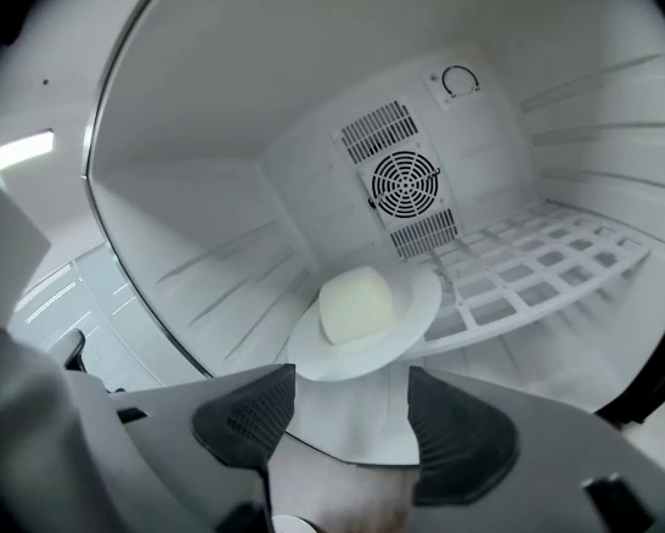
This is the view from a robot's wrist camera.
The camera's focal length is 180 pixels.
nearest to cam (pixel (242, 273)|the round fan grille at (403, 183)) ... pixel (242, 273)
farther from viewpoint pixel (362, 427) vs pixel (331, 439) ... pixel (362, 427)
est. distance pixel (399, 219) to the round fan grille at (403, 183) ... 5 cm
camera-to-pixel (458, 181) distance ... 19 cm
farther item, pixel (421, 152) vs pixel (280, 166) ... pixel (280, 166)
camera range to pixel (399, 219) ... 23 cm
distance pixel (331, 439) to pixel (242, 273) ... 23 cm
